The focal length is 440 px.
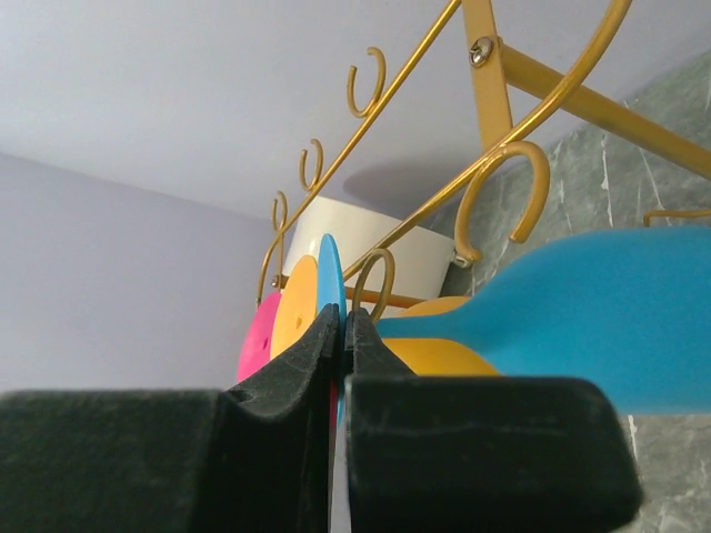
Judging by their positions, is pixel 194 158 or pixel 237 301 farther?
pixel 237 301

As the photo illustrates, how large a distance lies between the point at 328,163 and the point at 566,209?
0.348 meters

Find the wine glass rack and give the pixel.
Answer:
[497,100]

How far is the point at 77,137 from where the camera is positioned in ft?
2.136

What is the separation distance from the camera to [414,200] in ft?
2.480

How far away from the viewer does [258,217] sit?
0.857 meters

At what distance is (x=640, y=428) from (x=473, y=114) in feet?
1.265

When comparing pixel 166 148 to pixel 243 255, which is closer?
pixel 166 148

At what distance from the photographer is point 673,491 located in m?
0.352

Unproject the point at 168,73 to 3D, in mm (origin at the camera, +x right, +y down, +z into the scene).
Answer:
(-233, -226, 517)

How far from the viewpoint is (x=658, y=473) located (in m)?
0.365

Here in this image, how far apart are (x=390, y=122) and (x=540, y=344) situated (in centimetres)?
45.9

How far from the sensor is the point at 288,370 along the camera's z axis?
0.091 m

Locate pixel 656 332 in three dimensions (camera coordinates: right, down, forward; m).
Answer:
(0.105, 0.025, 0.155)

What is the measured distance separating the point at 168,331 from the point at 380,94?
2.154 ft

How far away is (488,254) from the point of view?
633mm

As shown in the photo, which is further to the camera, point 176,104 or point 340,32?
point 176,104

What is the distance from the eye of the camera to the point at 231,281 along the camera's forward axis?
809 mm
